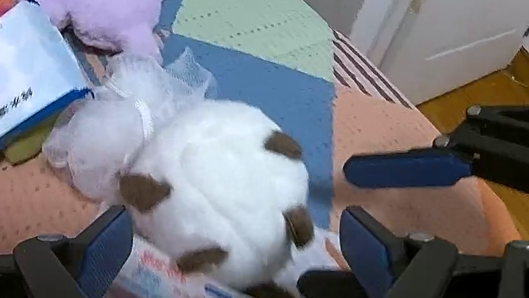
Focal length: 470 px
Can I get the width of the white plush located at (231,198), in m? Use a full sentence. The physical width of the white plush located at (231,198) comes out to 0.075 metres.
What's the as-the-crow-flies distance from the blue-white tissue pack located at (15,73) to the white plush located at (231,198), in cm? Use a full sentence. The 3D distance between the blue-white tissue pack located at (15,73) and the white plush located at (231,198) comes to 12.2 centimetres.
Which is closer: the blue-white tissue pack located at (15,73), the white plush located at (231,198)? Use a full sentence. For the blue-white tissue pack located at (15,73) versus the white plush located at (231,198), closer to the camera is the white plush.
